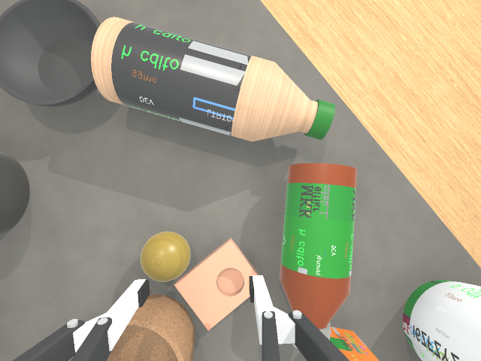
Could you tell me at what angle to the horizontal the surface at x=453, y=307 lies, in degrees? 85
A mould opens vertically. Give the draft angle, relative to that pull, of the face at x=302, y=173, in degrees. 41
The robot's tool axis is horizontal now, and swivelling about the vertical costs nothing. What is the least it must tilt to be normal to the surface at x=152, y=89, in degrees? 46
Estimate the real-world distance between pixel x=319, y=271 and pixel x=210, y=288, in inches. 3.7
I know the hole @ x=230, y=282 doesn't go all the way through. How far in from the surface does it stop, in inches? 0.3
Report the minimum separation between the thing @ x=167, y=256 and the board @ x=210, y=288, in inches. 0.2
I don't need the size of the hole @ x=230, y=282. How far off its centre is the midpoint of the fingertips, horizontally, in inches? 0.9
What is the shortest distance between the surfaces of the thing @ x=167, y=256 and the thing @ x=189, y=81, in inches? 3.6
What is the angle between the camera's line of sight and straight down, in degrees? 4
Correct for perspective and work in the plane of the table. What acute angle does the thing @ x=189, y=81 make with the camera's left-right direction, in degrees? 16
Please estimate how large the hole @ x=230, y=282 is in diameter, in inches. 0.9
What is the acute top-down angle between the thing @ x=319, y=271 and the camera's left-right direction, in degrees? 84
